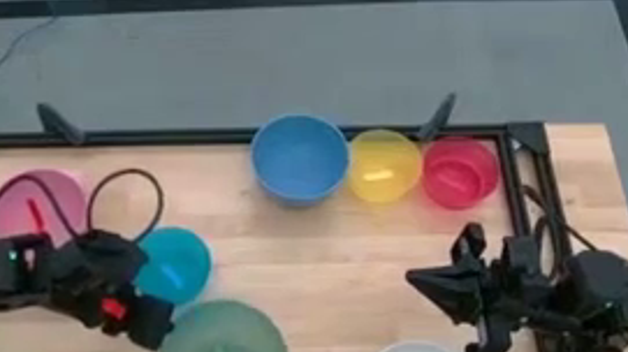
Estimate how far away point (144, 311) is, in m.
0.88
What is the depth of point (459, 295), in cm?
84.1
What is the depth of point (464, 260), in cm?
84.9
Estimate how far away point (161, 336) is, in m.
0.87
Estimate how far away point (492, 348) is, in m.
0.78
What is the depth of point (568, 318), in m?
0.84
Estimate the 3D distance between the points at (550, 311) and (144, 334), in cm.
46.4
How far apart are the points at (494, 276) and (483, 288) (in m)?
0.02
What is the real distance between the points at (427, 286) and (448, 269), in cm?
3.2
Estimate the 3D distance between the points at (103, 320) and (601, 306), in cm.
56.5
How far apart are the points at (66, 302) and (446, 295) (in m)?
0.44
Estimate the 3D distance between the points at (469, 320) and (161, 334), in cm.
35.6
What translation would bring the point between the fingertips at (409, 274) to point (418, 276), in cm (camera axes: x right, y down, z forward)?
0.9, 0.2, -0.8
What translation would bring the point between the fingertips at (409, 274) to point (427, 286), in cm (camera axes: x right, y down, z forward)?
2.0, 1.3, -0.5
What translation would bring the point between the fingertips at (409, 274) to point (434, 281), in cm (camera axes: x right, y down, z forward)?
2.6, 0.7, -1.1
